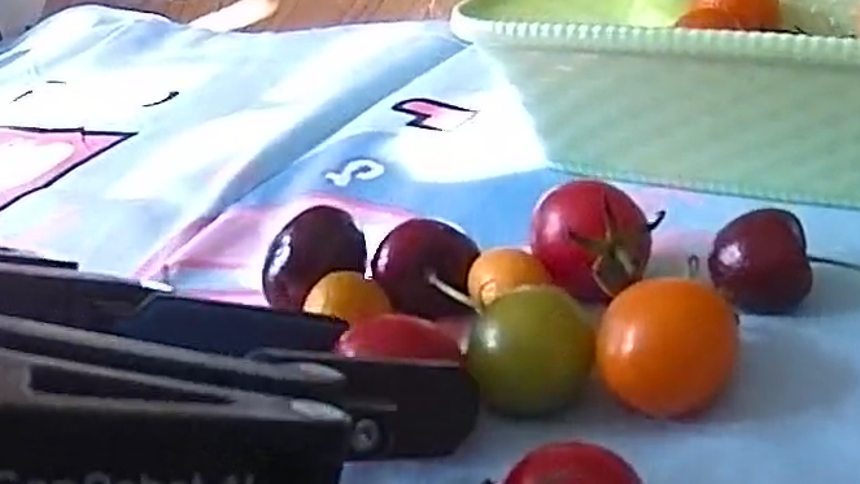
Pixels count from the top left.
1. Which edge of the image, left or right, should be trimmed inward to remove the green tomato at column 529, row 345 while keeping the orange tomato at column 666, row 334?
left
2. In the camera image, is it false that the green tomato at column 529, row 345 isn't on the orange tomato at column 666, row 334's left?
yes
